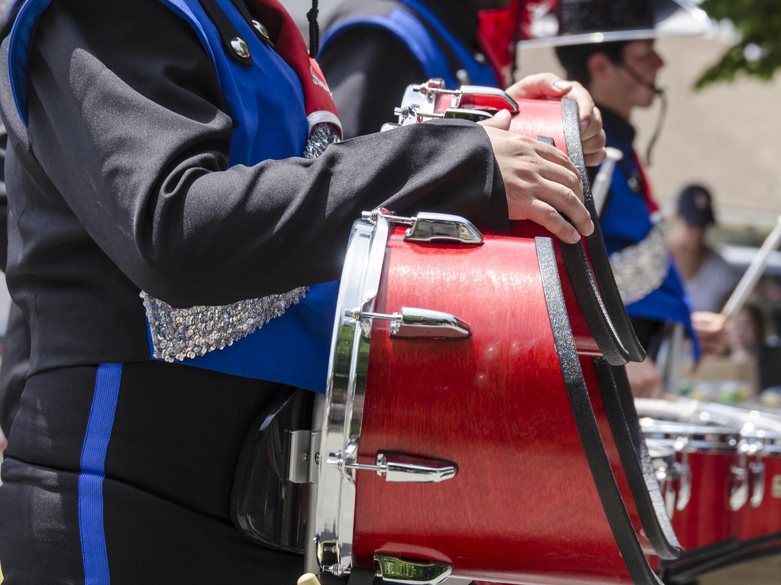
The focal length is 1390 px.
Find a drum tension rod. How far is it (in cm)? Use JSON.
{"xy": [417, 323], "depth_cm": 108.9}
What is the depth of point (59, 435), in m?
1.17
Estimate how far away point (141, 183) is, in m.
1.08
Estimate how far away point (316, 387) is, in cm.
120.6
